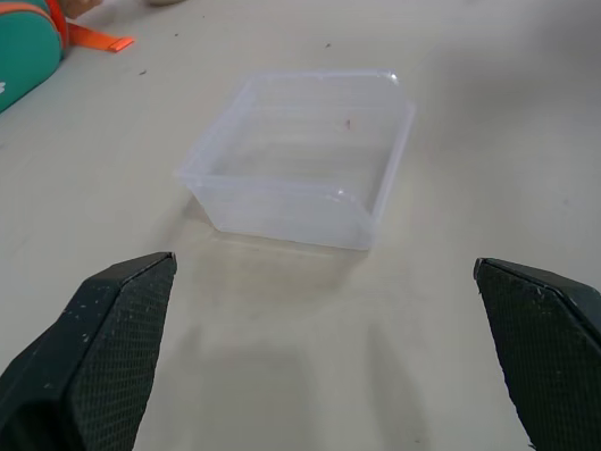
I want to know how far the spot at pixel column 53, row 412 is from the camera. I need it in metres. About 0.055 m
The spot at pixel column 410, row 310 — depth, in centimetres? About 19.5 cm
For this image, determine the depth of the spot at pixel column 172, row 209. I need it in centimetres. About 28.8 cm
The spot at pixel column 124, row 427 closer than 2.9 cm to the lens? No
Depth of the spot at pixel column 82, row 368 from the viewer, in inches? About 2.3 in
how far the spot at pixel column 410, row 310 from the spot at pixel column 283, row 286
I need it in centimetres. About 6.4 cm
